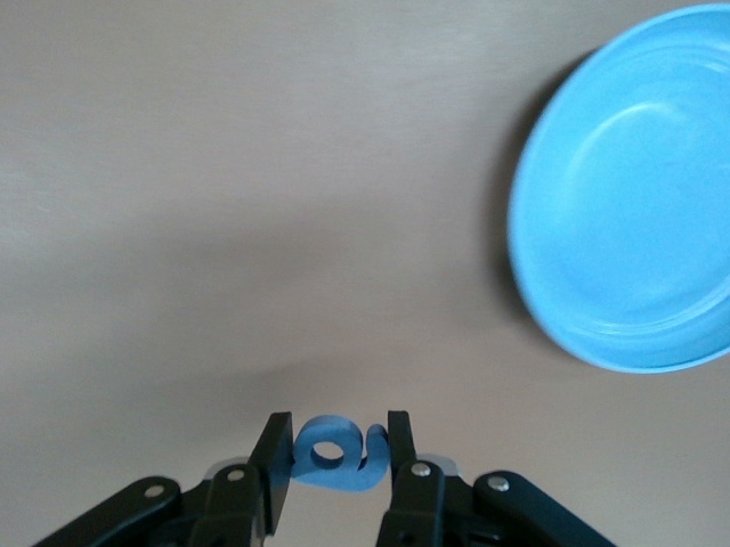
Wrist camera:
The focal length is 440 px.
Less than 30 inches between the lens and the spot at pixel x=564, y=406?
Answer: Yes
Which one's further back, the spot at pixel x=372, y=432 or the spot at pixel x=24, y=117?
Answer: The spot at pixel x=24, y=117
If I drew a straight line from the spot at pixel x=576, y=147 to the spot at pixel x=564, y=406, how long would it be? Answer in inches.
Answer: 6.6 inches
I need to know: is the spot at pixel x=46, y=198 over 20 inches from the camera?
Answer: No
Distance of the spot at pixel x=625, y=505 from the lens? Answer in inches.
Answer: 12.8 inches
